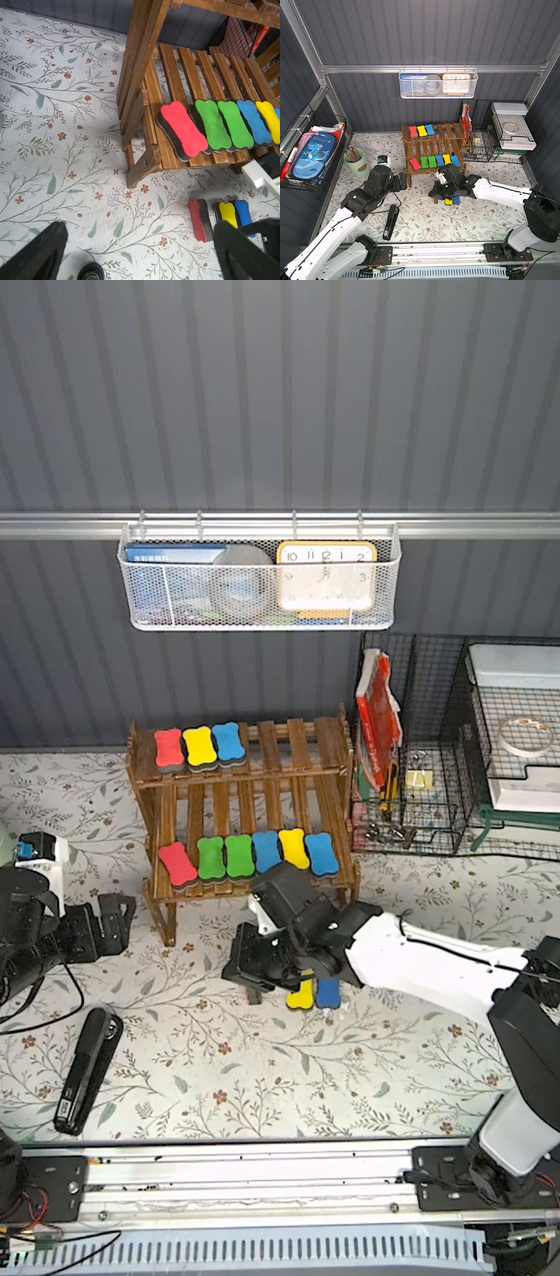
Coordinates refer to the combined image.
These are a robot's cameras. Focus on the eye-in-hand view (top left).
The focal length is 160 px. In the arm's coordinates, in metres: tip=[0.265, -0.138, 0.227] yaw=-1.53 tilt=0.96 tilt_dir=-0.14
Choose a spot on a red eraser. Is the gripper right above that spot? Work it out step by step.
Red eraser: at (200, 223)
Where the gripper would land: (106, 226)
Error right in the image: about 0.171 m
Error up in the image: about 0.005 m
Image right, in the arm's axes = (cos(yaw), sin(yaw)) = (cos(-1.53), sin(-1.53)) = (0.041, -0.999)
Image up, in the arm's axes = (-sin(yaw), cos(yaw)) = (0.999, 0.041)
Move = error right * image right + error up * image up = 0.171 * (0.041, -0.999) + 0.005 * (0.999, 0.041) = (0.012, -0.171) m
Goal = tip + move = (0.265, -0.138) + (0.012, -0.171) = (0.277, -0.309) m
Distance to move = sqrt(0.012^2 + (-0.171)^2) = 0.171 m
Lined up (within 0.02 m)? 0.171 >= 0.02, so no
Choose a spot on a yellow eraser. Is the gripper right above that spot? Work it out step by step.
Yellow eraser: at (228, 215)
Where the gripper would land: (106, 226)
Error right in the image: about 0.248 m
Error up in the image: about 0.019 m
Image right, in the arm's axes = (cos(yaw), sin(yaw)) = (cos(-1.53), sin(-1.53)) = (0.041, -0.999)
Image up, in the arm's axes = (-sin(yaw), cos(yaw)) = (0.999, 0.041)
Move = error right * image right + error up * image up = 0.248 * (0.041, -0.999) + 0.019 * (0.999, 0.041) = (0.029, -0.247) m
Goal = tip + move = (0.265, -0.138) + (0.029, -0.247) = (0.294, -0.385) m
Distance to move = sqrt(0.029^2 + (-0.247)^2) = 0.249 m
Lined up (within 0.02 m)? 0.249 >= 0.02, so no
